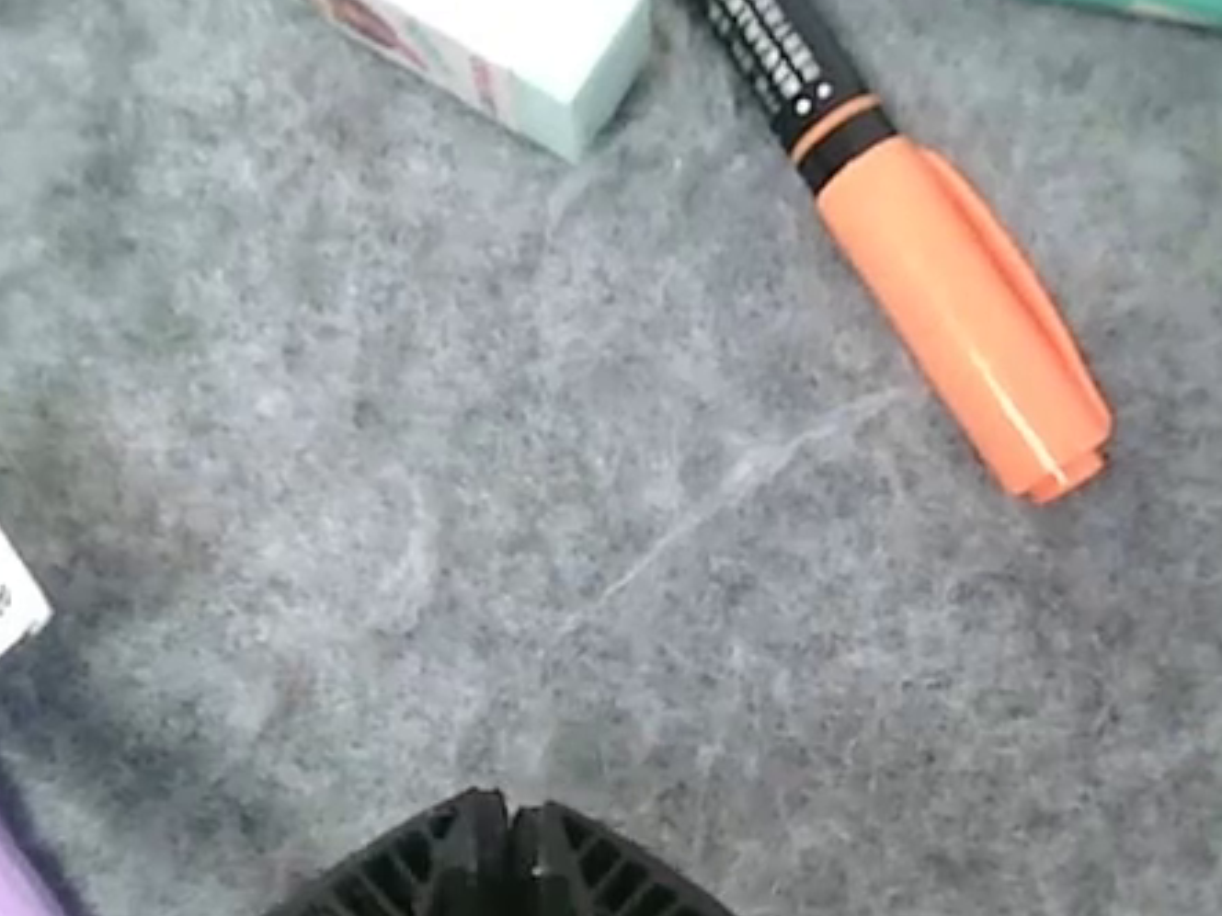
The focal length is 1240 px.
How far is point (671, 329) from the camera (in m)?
0.15
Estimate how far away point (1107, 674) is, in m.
0.14
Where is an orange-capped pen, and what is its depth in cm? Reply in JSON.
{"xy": [933, 255], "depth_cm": 13.8}
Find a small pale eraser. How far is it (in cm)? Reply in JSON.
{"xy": [542, 48], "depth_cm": 13.8}
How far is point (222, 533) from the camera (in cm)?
14.6
